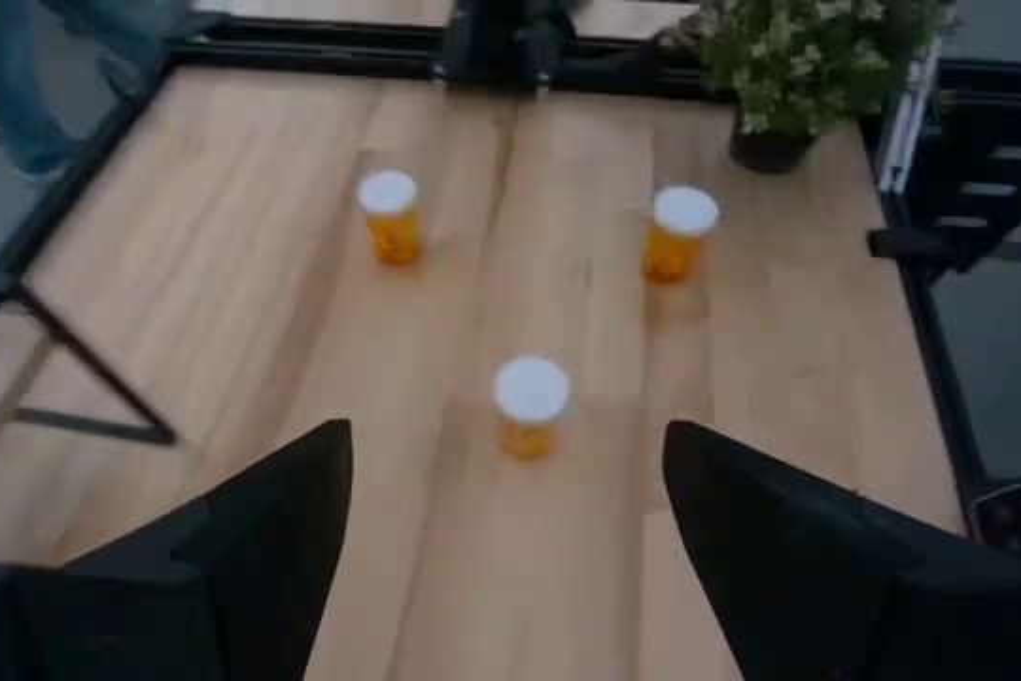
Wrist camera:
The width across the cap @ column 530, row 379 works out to 4.4 centimeters.
